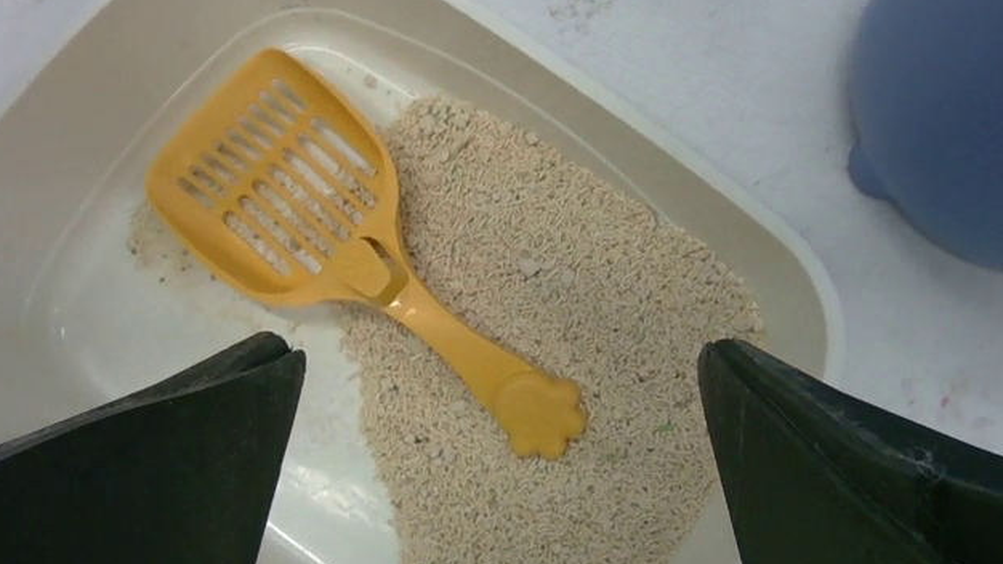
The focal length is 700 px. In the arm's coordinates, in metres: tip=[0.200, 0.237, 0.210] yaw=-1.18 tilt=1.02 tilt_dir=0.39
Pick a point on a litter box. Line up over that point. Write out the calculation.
Litter box: pixel (37, 311)
Spot straight below the gripper: (500, 357)
Error right in the picture: about -0.233 m
Error up in the picture: about 0.022 m
Picture right, in the arm's axes = (cos(yaw), sin(yaw)) = (cos(-1.18), sin(-1.18)) = (0.381, -0.925)
Picture up, in the arm's axes = (-sin(yaw), cos(yaw)) = (0.925, 0.381)
Move = error right * picture right + error up * picture up = -0.233 * (0.381, -0.925) + 0.022 * (0.925, 0.381) = (-0.068, 0.224) m
Target = tip + move = (0.200, 0.237) + (-0.068, 0.224) = (0.132, 0.461) m
Distance to move = sqrt((-0.068)^2 + 0.224^2) = 0.234 m
Lined up before the move (within 0.02 m)? 0.234 >= 0.02, so no
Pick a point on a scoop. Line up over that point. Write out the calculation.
Scoop: pixel (273, 175)
Spot straight below the gripper: (500, 357)
Error right in the picture: about -0.119 m
Error up in the picture: about 0.094 m
Picture right, in the arm's axes = (cos(yaw), sin(yaw)) = (cos(-1.18), sin(-1.18)) = (0.381, -0.925)
Picture up, in the arm's axes = (-sin(yaw), cos(yaw)) = (0.925, 0.381)
Move = error right * picture right + error up * picture up = -0.119 * (0.381, -0.925) + 0.094 * (0.925, 0.381) = (0.042, 0.146) m
Target = tip + move = (0.200, 0.237) + (0.042, 0.146) = (0.242, 0.383) m
Distance to move = sqrt(0.042^2 + 0.146^2) = 0.152 m
Lined up before the move (within 0.02 m)? 0.152 >= 0.02, so no
